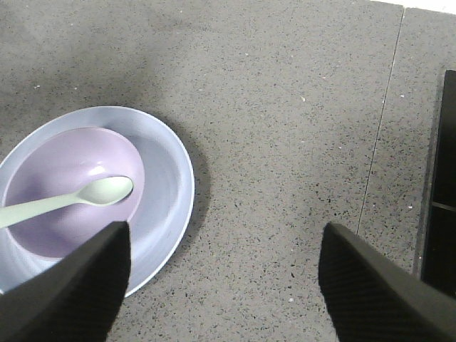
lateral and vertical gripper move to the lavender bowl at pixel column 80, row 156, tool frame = Left: 15.9 centimeters, down: 6.4 centimeters
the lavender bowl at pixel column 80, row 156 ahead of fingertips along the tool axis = 26.3 centimeters
